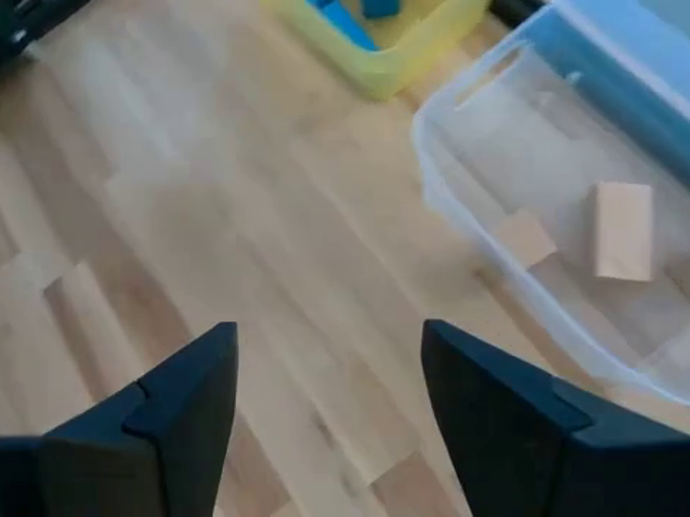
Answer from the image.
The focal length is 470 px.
In the image, should the plain tan cube seen at (621, 198) move up or down to reach the yellow bin seen at (411, 35)?
(A) down
(B) up
B
If the robot picked up the plain tan cube seen at (621, 198), would it need to carry it left or right to reach the yellow bin seen at (411, 35)?
(A) right
(B) left
B
